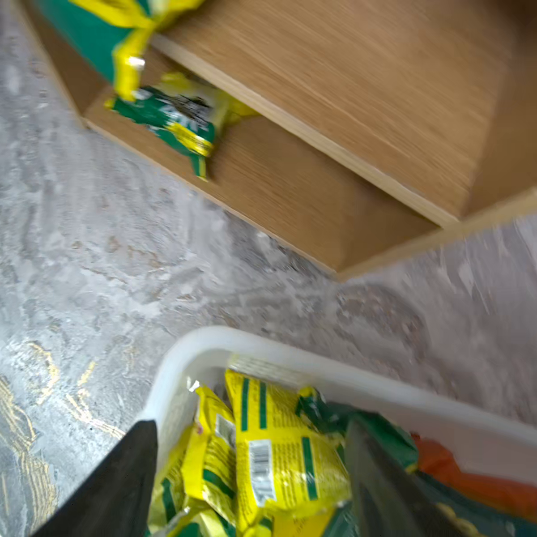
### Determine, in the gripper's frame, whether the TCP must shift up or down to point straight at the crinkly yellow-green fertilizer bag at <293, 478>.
For pointing at the crinkly yellow-green fertilizer bag at <293, 478>, the required vertical shift in the gripper frame is down.

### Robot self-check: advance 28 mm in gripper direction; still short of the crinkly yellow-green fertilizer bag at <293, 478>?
yes

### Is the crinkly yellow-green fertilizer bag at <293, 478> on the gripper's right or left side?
For the crinkly yellow-green fertilizer bag at <293, 478>, it's right.

